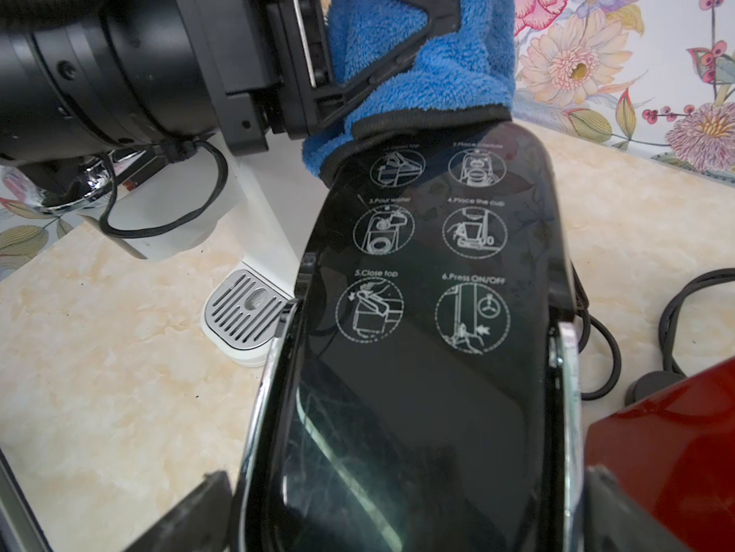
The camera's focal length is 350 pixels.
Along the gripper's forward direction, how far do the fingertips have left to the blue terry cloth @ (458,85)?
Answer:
10.5 centimeters
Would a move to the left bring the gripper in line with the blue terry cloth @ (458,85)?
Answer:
No
